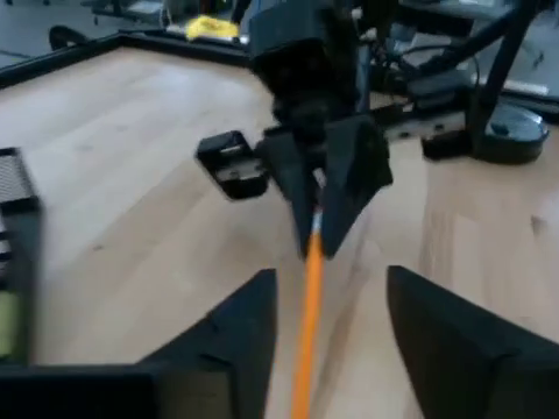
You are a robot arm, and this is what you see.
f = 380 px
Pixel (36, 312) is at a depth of 0.228 m.
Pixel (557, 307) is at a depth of 0.246 m.
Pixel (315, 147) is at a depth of 0.240 m.
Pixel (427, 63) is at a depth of 0.514 m.
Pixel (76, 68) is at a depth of 0.568 m.
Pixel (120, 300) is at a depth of 0.238 m.
